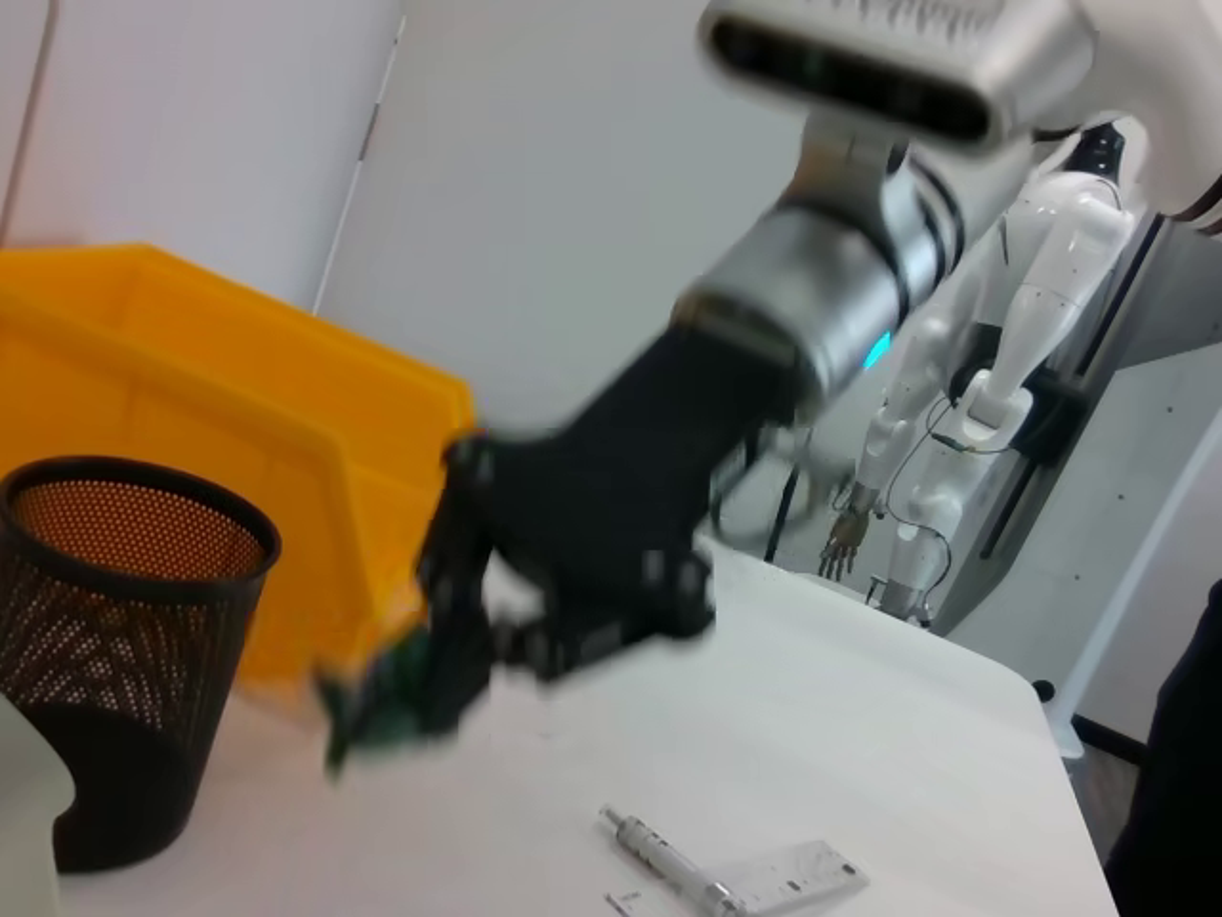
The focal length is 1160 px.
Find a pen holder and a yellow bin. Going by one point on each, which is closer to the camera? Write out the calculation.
Pen holder: pixel (125, 652), depth ~ 33.5 cm
Yellow bin: pixel (231, 440), depth ~ 44.9 cm
Compare the depths: 33.5 < 44.9
Closer to the camera: pen holder
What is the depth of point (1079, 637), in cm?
209.4
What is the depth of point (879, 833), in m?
0.559
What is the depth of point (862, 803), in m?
0.582
